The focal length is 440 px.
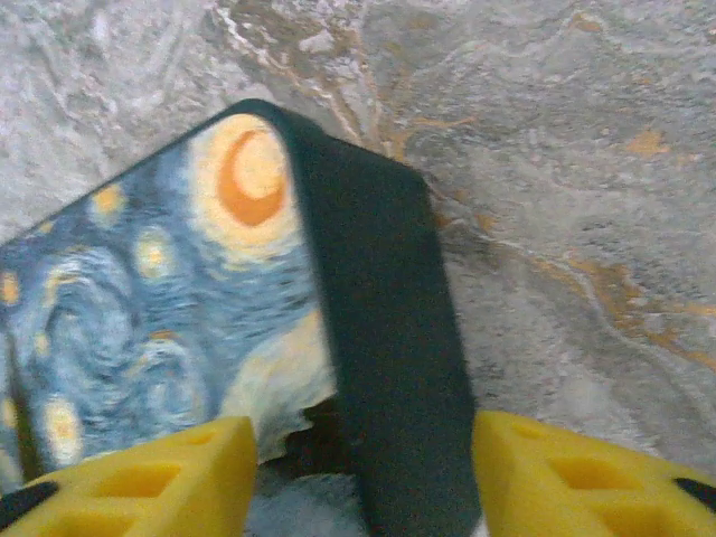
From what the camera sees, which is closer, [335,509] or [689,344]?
[335,509]

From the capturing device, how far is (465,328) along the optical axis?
14.6 centimetres

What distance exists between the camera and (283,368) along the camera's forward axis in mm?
90

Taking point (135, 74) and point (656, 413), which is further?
point (135, 74)

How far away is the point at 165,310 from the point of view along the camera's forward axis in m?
0.109

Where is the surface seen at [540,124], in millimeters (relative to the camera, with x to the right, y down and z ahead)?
(55, -44, 132)

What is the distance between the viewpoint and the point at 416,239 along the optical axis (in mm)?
128

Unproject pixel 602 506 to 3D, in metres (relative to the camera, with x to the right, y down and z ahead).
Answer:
(0.033, 0.032, 0.058)

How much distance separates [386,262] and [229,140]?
0.045 meters

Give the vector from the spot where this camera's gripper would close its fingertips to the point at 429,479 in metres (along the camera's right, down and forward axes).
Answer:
(0.015, 0.014, 0.008)

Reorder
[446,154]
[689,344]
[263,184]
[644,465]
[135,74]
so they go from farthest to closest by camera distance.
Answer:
[135,74]
[446,154]
[689,344]
[263,184]
[644,465]

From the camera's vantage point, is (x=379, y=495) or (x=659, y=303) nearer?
(x=379, y=495)

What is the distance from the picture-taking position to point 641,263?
4.73 inches

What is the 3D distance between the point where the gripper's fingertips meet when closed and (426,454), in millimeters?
20

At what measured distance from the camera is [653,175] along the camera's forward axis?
118mm

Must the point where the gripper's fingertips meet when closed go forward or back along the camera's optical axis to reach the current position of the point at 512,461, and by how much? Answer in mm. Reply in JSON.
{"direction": "back", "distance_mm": 22}

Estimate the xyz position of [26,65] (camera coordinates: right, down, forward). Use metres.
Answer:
(-0.228, -0.139, 0.296)

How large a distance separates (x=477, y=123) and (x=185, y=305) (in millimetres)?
105

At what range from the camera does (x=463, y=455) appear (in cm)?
12.1

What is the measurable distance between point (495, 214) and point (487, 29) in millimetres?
59

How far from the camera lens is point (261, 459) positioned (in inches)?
3.72

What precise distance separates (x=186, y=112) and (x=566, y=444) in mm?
214

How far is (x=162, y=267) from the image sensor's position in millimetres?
108

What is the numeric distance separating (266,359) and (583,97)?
11.4 centimetres

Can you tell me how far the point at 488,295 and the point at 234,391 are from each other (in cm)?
8.5

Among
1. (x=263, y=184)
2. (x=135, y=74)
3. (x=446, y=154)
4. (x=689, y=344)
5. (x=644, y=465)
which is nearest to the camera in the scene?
(x=644, y=465)

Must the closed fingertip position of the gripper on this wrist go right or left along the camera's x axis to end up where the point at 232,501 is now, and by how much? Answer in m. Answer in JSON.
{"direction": "left", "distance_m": 0.024}
